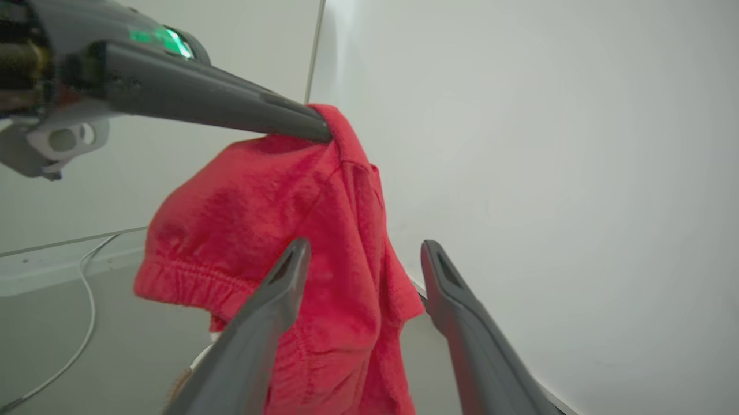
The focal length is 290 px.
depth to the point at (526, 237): 50 cm
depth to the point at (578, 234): 44 cm
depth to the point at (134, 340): 50 cm
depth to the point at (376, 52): 66 cm
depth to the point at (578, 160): 42 cm
